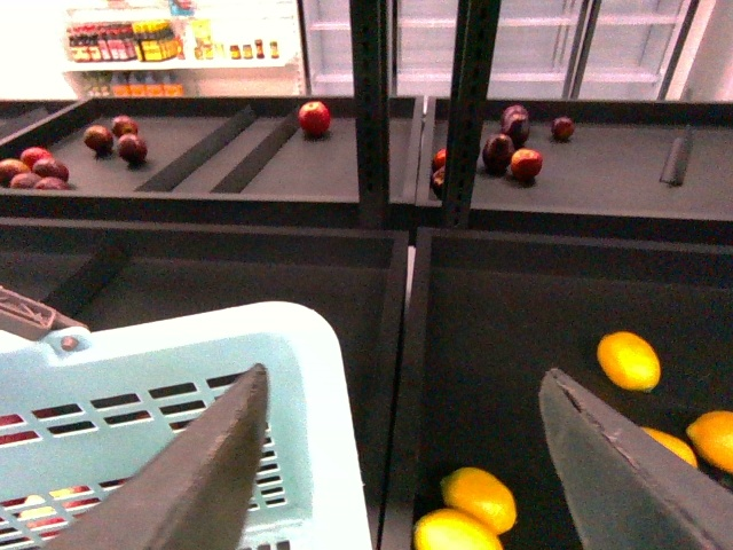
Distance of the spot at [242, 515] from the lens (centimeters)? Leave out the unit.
9
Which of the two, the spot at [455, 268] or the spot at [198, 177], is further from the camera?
spot at [198, 177]
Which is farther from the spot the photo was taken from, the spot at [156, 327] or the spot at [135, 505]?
spot at [156, 327]
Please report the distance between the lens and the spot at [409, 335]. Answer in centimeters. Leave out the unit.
64
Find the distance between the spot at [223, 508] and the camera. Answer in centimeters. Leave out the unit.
8
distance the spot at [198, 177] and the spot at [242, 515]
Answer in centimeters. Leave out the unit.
124
